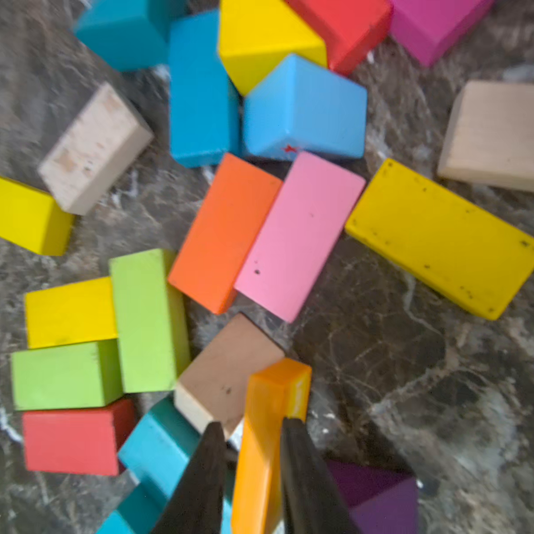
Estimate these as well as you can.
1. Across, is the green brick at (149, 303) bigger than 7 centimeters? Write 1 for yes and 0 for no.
0
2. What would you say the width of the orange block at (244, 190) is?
2.8 centimeters
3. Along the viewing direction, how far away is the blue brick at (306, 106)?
11.2 centimeters
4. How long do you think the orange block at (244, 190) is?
6.0 centimeters
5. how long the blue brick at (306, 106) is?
5.2 centimeters
